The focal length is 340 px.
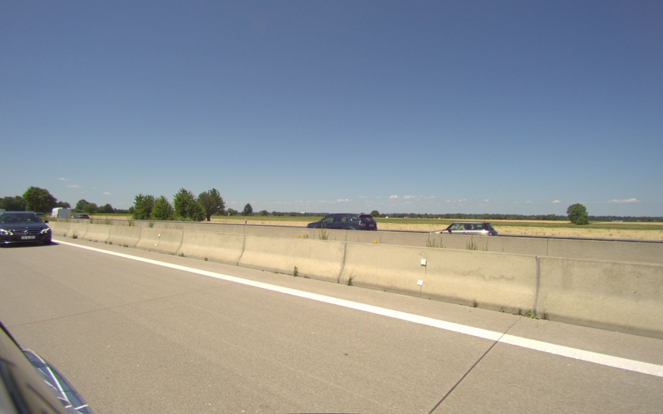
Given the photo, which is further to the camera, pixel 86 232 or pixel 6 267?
pixel 86 232

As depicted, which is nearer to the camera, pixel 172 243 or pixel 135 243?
pixel 172 243

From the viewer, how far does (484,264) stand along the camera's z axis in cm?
548

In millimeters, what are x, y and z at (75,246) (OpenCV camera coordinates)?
(-11324, 1760, 15517)

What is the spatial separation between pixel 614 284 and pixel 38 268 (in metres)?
12.4

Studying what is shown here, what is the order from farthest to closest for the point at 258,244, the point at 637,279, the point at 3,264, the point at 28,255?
the point at 28,255 > the point at 3,264 > the point at 258,244 > the point at 637,279

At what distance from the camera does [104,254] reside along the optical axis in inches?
485

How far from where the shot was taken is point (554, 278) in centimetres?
481

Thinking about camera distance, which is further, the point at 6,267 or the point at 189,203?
the point at 189,203

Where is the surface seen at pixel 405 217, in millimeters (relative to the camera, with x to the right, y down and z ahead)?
(3836, 557, 16631)

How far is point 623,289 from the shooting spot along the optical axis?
4304mm

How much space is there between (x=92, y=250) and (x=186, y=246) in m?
4.91

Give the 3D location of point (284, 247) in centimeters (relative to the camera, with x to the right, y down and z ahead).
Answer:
(-103, 99, 840)

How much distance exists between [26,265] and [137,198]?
6819 cm

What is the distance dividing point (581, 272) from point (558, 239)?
2.35 meters

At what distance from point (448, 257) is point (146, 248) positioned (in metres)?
11.5

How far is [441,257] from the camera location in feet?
19.3

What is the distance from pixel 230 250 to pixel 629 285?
8.54 meters

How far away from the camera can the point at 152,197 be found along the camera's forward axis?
232ft

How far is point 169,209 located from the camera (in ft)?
220

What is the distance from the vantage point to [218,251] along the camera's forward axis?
10.2 m

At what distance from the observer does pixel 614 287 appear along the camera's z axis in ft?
14.4

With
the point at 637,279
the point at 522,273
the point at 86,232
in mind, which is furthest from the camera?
the point at 86,232
